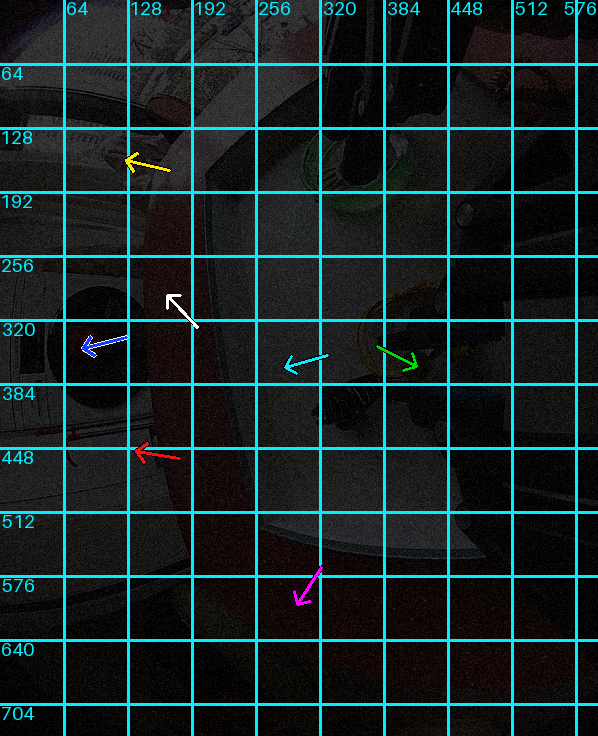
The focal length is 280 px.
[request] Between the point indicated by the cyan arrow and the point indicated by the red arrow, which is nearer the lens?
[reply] The point indicated by the cyan arrow
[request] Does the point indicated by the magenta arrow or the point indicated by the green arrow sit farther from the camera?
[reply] The point indicated by the magenta arrow
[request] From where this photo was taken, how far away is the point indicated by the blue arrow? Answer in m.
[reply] 0.81 m
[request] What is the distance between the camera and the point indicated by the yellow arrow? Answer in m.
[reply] 0.52 m
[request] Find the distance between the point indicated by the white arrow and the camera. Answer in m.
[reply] 0.31 m
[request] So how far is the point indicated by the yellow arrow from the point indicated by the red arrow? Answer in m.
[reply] 1.07 m
